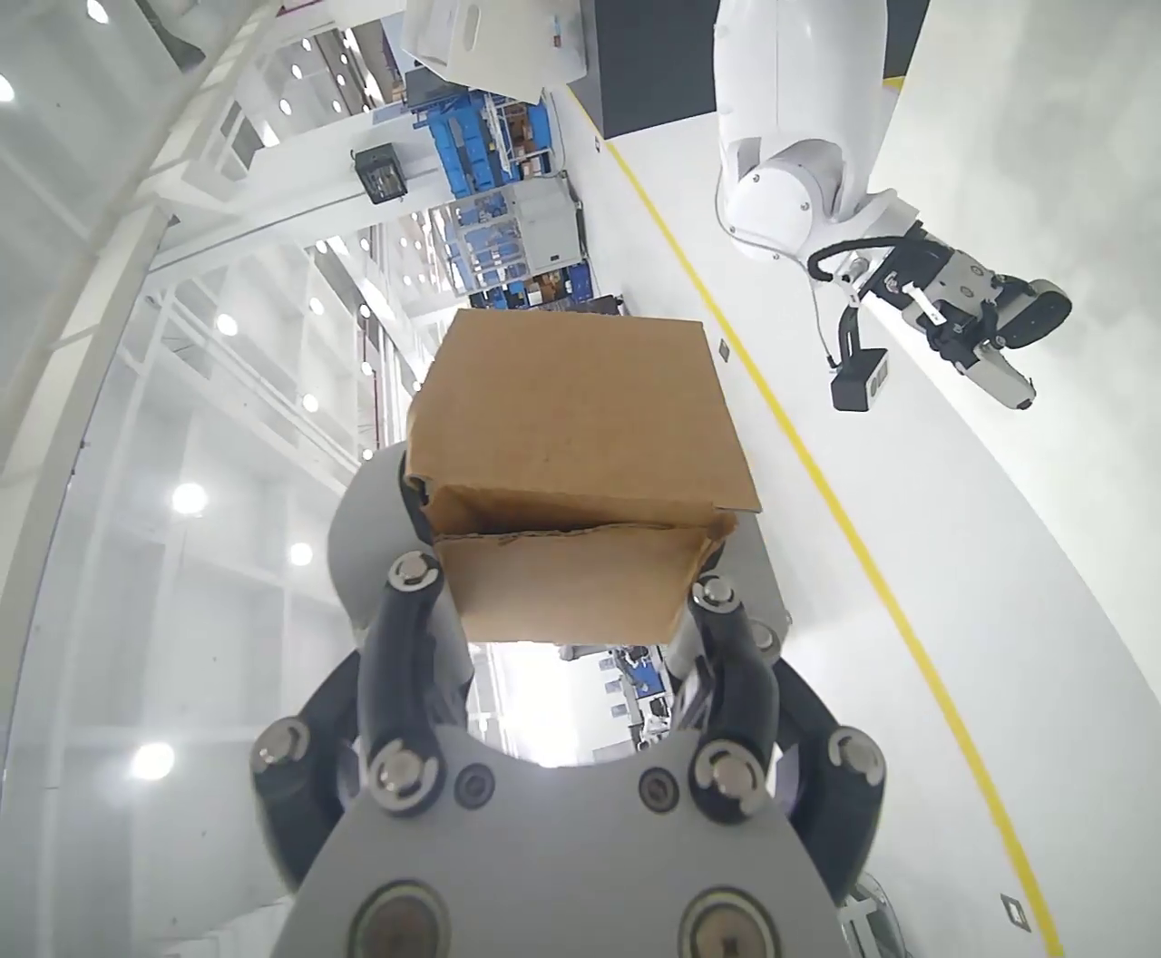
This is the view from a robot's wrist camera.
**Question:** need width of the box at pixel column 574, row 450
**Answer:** 7.9 cm

